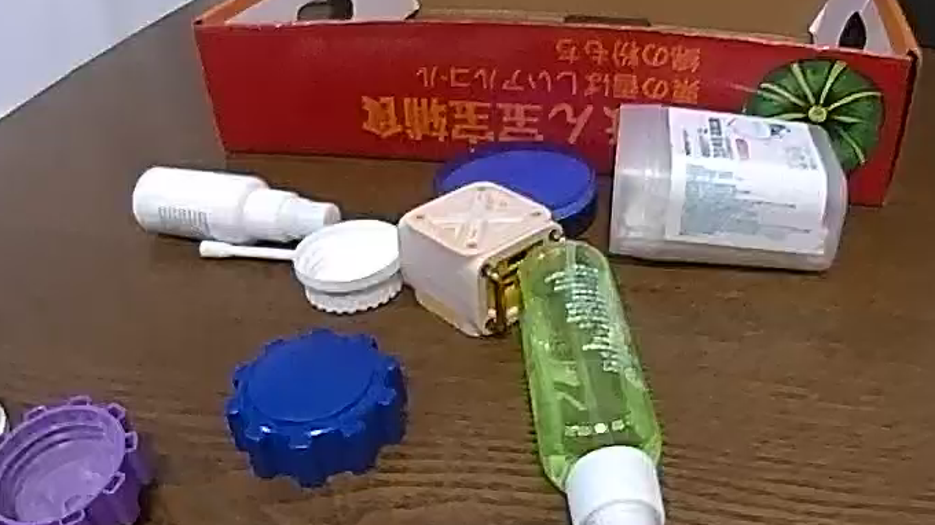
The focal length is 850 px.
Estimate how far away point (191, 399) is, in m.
0.257
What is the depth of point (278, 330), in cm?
28.6
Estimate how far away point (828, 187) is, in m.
0.277
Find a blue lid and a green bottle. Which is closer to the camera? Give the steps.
Blue lid: pixel (321, 400), depth ~ 23.1 cm
Green bottle: pixel (596, 419), depth ~ 20.9 cm
Comparison: 20.9 < 23.1
Answer: green bottle
